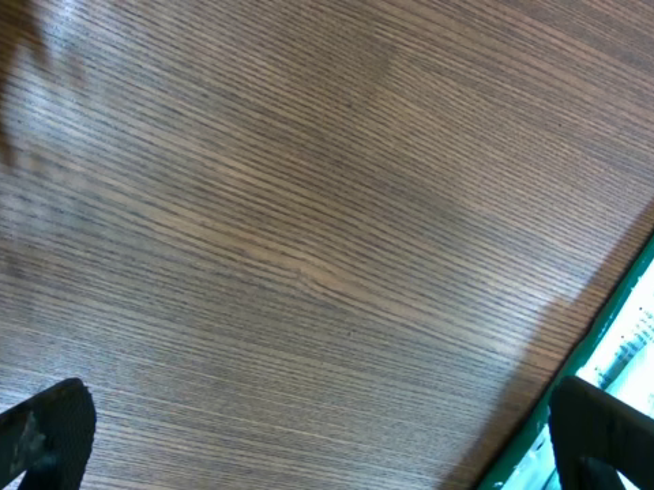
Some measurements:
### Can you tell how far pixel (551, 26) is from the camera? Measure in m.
It's 0.181 m away.

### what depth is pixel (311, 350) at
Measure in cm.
Close to 17.9 cm.

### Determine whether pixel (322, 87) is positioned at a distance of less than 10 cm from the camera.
no

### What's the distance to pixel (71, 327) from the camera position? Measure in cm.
Depth: 16.0 cm.

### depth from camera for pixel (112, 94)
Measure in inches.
It's roughly 6.0 in from the lens.

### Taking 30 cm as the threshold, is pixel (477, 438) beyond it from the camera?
no

